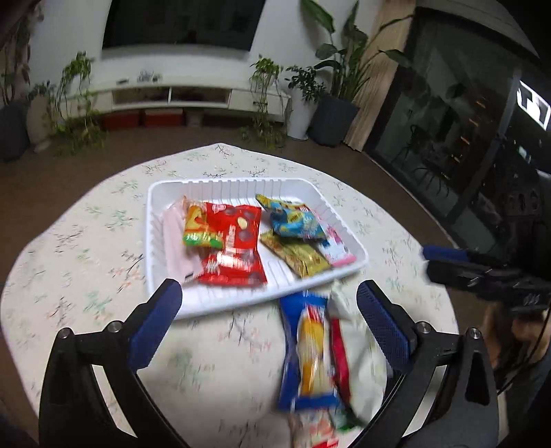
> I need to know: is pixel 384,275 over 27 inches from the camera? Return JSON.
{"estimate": false}
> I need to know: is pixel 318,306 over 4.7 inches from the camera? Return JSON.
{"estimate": true}
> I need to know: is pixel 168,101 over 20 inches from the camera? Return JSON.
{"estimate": true}
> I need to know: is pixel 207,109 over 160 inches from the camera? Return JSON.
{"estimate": false}
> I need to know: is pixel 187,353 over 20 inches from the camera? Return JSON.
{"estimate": false}
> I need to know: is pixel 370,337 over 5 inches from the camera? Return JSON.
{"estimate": true}
